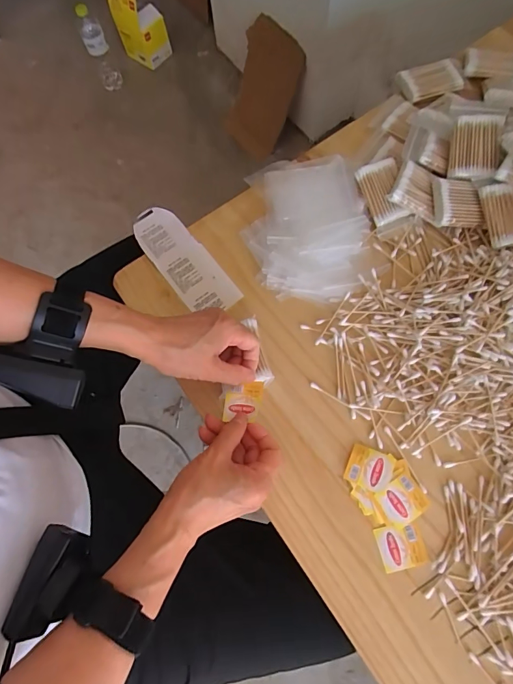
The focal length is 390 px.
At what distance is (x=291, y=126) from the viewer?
101.0cm

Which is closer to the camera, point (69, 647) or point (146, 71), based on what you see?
point (69, 647)

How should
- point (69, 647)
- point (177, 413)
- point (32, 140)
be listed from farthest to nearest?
1. point (32, 140)
2. point (177, 413)
3. point (69, 647)

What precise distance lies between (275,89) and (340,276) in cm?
74.6

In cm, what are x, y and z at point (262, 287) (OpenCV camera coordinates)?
(0.7, -6.4, 46.1)

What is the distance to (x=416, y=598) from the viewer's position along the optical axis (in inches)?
14.04

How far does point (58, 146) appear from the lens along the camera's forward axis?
1.12 meters

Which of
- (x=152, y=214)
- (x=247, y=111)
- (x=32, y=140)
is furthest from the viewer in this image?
(x=32, y=140)

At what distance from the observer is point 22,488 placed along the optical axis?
30.7 cm

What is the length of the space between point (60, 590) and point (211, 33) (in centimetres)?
146.1

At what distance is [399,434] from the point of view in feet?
1.30

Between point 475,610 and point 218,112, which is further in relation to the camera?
point 218,112

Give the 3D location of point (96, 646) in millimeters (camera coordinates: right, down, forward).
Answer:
(-102, 193, 247)

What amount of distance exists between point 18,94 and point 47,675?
4.867 feet

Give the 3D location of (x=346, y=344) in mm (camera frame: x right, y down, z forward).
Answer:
(99, 3, 427)

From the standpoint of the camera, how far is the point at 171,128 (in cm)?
110.5

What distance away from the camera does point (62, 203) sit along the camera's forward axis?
1.05 metres

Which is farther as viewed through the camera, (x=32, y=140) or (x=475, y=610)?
(x=32, y=140)

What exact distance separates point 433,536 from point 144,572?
0.27 m

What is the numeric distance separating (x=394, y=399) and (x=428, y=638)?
21.3 cm

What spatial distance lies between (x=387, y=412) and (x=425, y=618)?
185mm

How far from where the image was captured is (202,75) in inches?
45.57

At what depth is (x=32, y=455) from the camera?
32.5 centimetres
